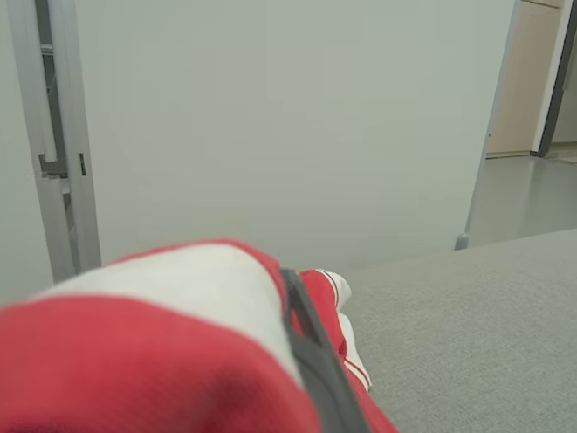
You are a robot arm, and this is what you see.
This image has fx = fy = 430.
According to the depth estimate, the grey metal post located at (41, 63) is 581 mm from the camera.
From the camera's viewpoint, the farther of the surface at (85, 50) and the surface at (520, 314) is the surface at (85, 50).
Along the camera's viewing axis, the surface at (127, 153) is 675 mm out.
